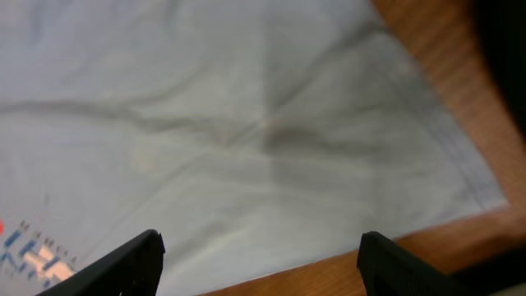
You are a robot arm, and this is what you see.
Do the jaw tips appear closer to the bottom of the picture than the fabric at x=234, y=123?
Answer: yes
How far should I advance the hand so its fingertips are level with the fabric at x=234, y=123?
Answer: 11.7 centimetres
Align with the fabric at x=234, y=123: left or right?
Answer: left
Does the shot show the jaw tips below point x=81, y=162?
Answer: yes
